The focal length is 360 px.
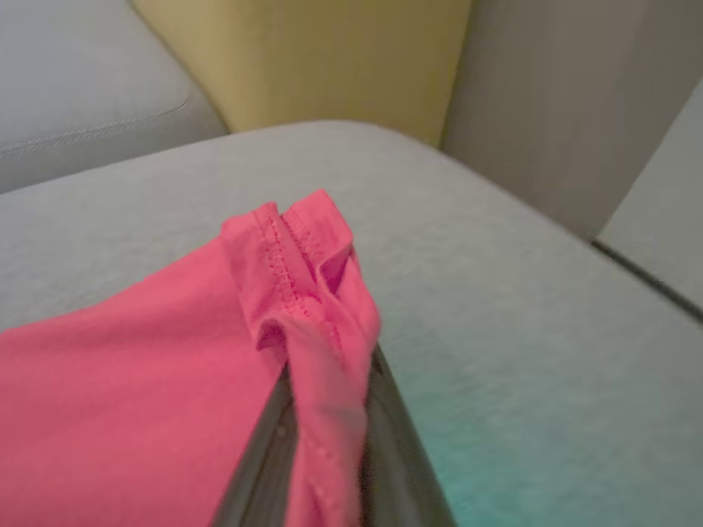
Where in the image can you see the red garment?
(81, 402)

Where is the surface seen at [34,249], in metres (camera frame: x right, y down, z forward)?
(-0.165, -0.008, 0.177)

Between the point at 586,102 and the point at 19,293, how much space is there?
1.754 feet

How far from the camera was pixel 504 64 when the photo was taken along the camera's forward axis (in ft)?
1.564

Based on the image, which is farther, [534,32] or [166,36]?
[166,36]

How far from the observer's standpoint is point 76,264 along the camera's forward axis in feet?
0.554

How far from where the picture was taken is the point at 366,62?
430 mm

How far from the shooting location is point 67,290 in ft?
0.510

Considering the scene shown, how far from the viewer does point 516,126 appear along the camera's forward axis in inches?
19.59

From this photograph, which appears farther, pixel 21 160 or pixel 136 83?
pixel 136 83

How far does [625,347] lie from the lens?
0.504 ft

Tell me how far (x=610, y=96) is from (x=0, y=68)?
726mm

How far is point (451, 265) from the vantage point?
0.187 m

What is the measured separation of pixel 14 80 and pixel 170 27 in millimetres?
254

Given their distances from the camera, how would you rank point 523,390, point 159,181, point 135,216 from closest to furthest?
1. point 523,390
2. point 135,216
3. point 159,181

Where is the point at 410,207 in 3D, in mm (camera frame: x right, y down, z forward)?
(36, -34, 231)

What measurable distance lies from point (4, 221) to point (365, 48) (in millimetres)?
377

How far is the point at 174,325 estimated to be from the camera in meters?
0.131
